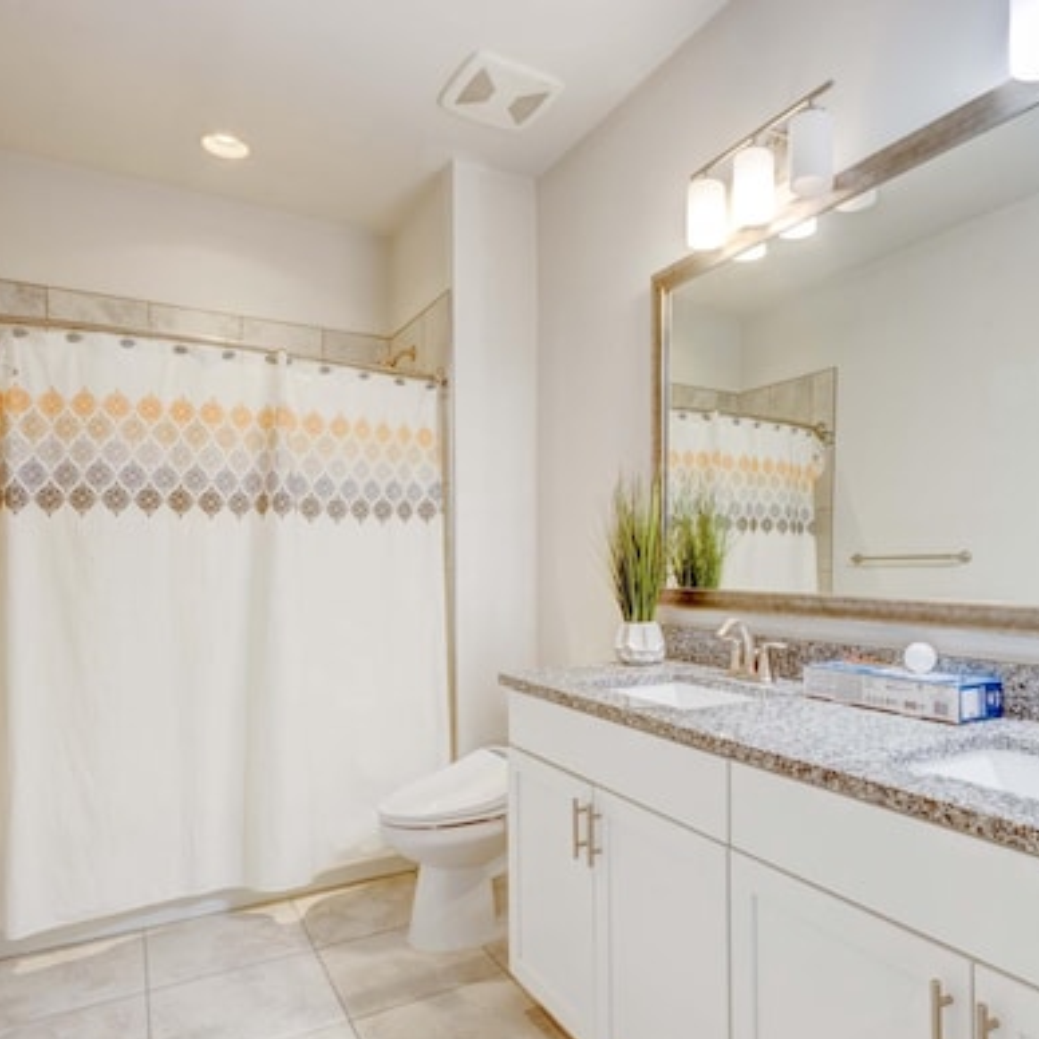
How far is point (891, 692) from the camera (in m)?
1.351
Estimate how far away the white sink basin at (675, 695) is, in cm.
182.9
